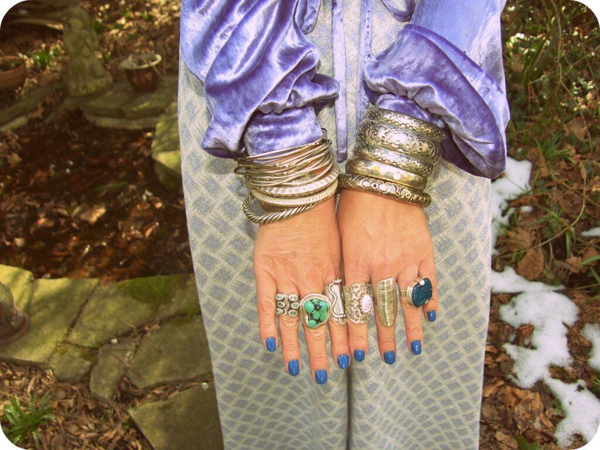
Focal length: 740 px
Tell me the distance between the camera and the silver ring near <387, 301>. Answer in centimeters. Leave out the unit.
61.4
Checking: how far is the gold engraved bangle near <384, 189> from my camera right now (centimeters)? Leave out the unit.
60.5
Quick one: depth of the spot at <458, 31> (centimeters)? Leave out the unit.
59.0
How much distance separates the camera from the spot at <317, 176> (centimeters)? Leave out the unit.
60.2
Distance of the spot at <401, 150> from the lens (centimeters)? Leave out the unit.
60.5
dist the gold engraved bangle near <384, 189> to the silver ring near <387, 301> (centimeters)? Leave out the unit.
9.3
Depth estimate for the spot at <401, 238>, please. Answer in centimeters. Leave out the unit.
61.4
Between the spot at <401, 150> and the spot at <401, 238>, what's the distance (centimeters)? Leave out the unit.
7.2
